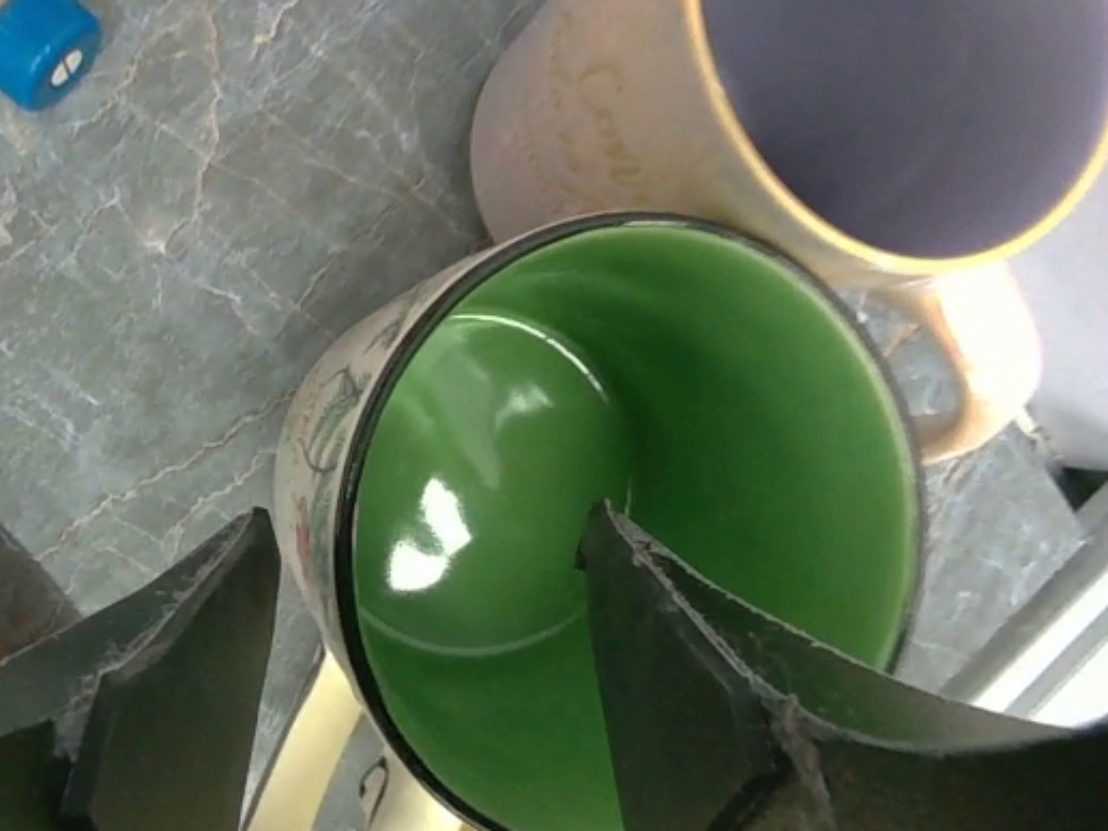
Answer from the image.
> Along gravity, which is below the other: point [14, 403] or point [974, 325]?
Point [14, 403].
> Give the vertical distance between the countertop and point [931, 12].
Approximately 0.083m.
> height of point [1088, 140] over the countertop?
Approximately 0.114m.
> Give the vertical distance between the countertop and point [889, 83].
Approximately 0.070m.
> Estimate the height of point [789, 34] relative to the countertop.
Approximately 0.051m.
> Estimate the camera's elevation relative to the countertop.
Approximately 0.239m.
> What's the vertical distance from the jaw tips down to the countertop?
Approximately 0.094m.
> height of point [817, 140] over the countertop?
Approximately 0.048m.
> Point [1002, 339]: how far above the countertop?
Approximately 0.099m.
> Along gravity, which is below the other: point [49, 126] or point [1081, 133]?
Point [49, 126].
